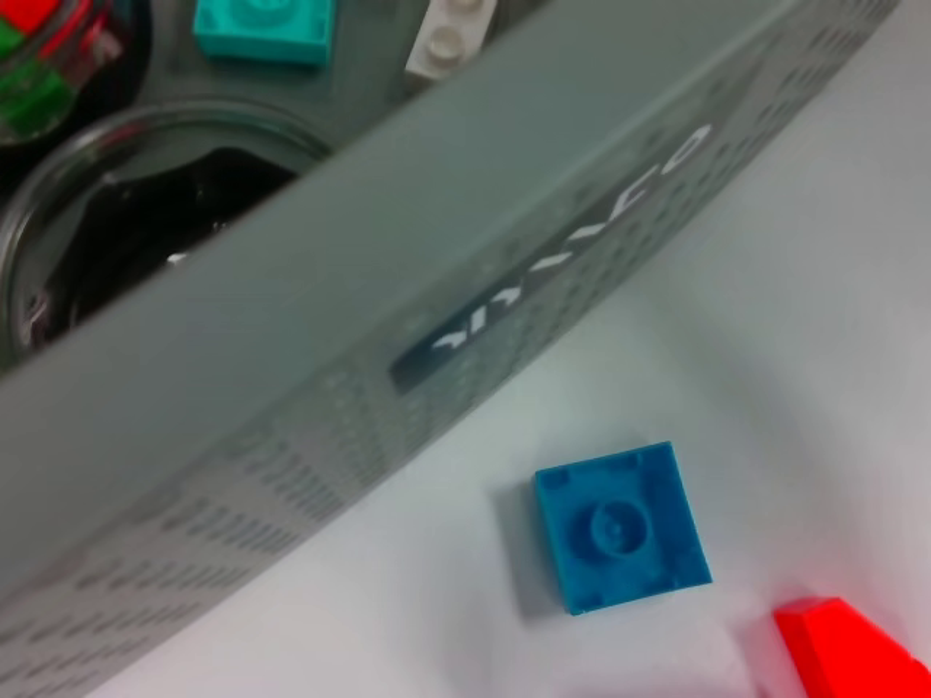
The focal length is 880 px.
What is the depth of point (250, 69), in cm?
22.2
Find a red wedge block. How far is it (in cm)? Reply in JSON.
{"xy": [851, 655], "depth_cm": 18.5}
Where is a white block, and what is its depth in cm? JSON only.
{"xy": [458, 31], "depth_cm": 21.5}
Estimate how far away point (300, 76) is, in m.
0.222
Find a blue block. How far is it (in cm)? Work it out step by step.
Pixel: (624, 525)
Opposite edges: (548, 545), (690, 510)
Span in pixels = sqrt((690 - 548)^2 + (545 - 510)^2) = 146 px
Physical span ≈ 3.2 cm
Distance from the camera = focal length * physical span / span in pixels = 880 * 3.2 / 146 = 19.3 cm
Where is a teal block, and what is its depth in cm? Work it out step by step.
Pixel: (262, 25)
Opposite edges: (194, 34), (332, 34)
Span in pixels = 332 - 194 = 138 px
Physical span ≈ 3.2 cm
Distance from the camera = focal length * physical span / span in pixels = 880 * 3.2 / 138 = 20.4 cm
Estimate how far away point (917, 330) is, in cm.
21.5
